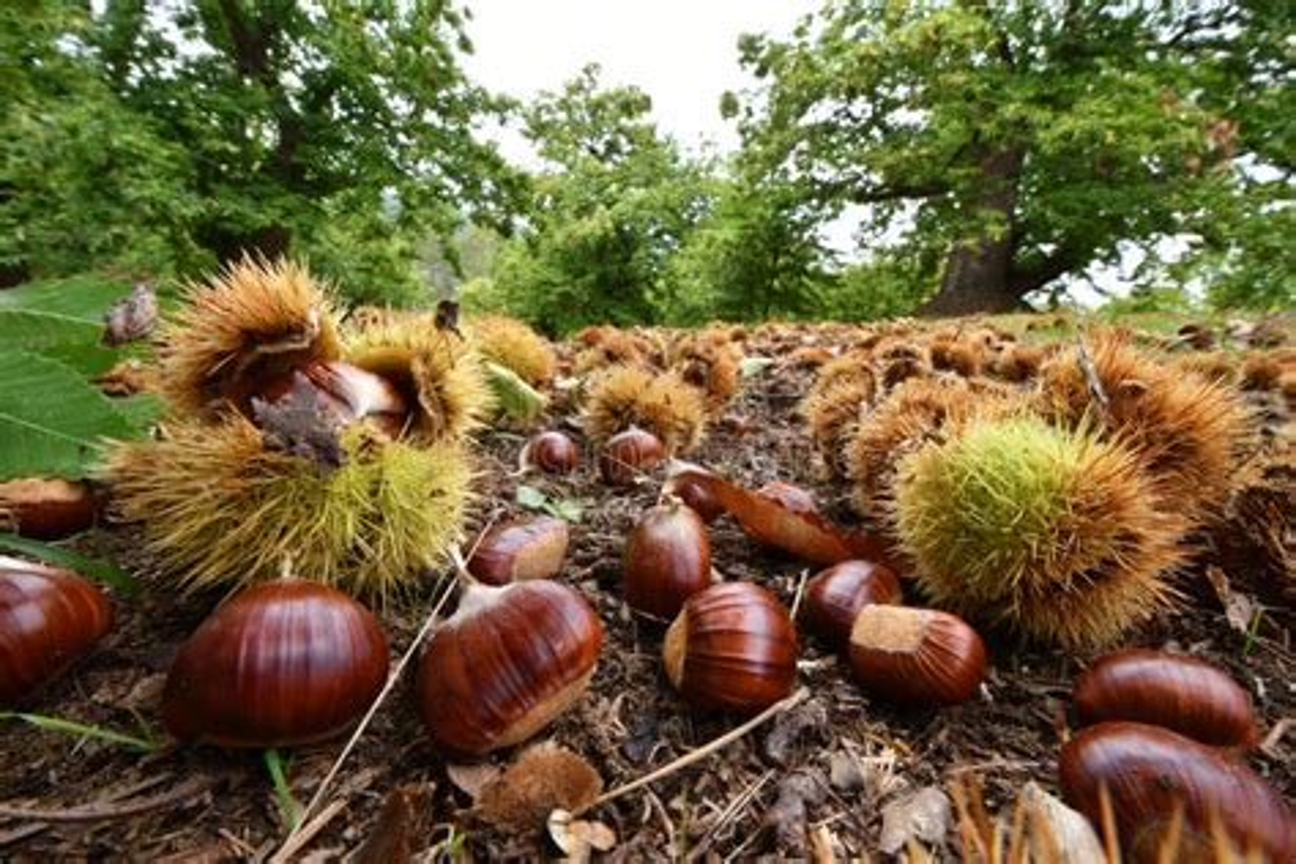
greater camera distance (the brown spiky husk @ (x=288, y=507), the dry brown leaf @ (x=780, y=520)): dry brown leaf
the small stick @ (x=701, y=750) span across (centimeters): 0.2
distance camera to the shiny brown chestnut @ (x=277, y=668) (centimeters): 12.3
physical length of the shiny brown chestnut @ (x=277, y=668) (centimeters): 3.5
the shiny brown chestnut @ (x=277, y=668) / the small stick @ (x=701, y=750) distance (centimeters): 7.0
